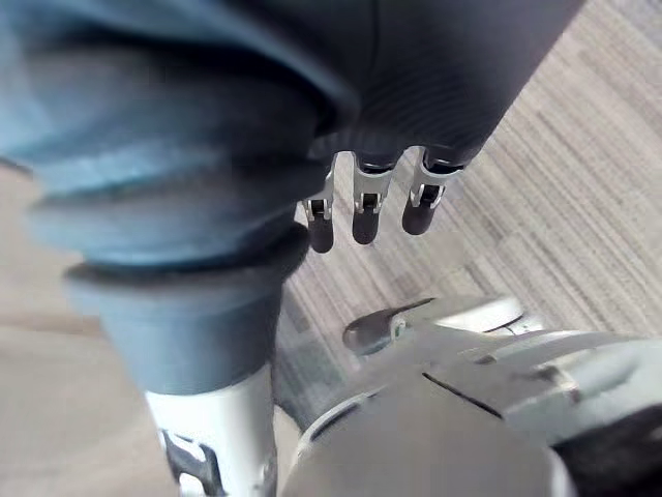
- What's the camera's distance to the surface at x=290, y=354?
- 53.9cm
- What's the camera's distance to the surface at x=642, y=332?
- 45.8cm
- What's the camera's distance to the surface at x=307, y=259?
- 56.3cm
- What's the camera's distance to the surface at x=545, y=308?
- 48.6cm
- What's the camera's distance to the surface at x=177, y=352?
- 5.6cm
- What's the camera's distance to the surface at x=237, y=198?
- 4.8cm
- Could you estimate how far the surface at x=380, y=330 is from the camera?
- 42.8cm
- Tell me the distance between the surface at x=642, y=332 and the surface at x=177, y=352.
- 64.9cm
